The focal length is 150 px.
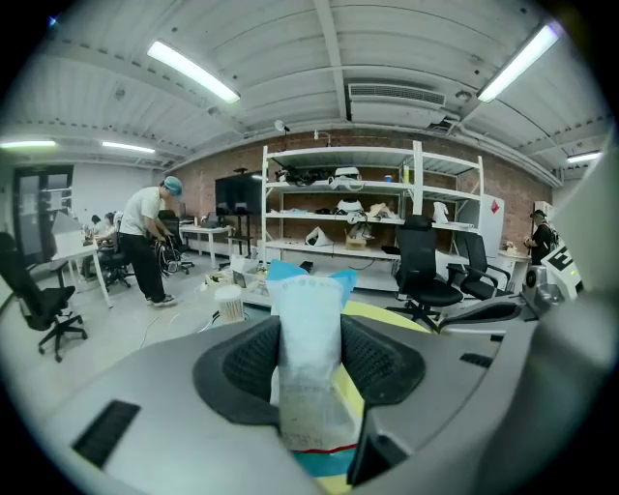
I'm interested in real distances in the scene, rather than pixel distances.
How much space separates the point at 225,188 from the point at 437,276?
12.427ft

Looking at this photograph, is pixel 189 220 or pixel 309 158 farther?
pixel 189 220

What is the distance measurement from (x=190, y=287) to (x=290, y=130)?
10.723ft

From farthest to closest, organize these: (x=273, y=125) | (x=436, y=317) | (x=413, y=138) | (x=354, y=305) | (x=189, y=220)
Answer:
(x=189, y=220) → (x=273, y=125) → (x=413, y=138) → (x=436, y=317) → (x=354, y=305)

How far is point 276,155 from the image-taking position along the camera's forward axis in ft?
6.283

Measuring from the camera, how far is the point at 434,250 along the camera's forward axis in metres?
1.409

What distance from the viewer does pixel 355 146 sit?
2.228m

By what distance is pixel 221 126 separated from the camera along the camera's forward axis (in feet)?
7.817

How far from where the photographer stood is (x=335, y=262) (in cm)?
261.0

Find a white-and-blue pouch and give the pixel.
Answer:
(308, 318)

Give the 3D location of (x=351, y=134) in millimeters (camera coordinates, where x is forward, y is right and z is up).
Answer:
(2206, 782, 1995)

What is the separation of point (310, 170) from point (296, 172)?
1.213ft

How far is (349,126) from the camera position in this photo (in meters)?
2.089

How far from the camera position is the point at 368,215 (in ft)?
5.888

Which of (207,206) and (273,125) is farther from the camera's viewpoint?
(207,206)

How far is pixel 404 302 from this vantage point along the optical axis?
1.751m

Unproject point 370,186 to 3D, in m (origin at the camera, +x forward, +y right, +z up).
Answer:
(1.669, 0.783, 0.747)

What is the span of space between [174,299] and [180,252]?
1089mm
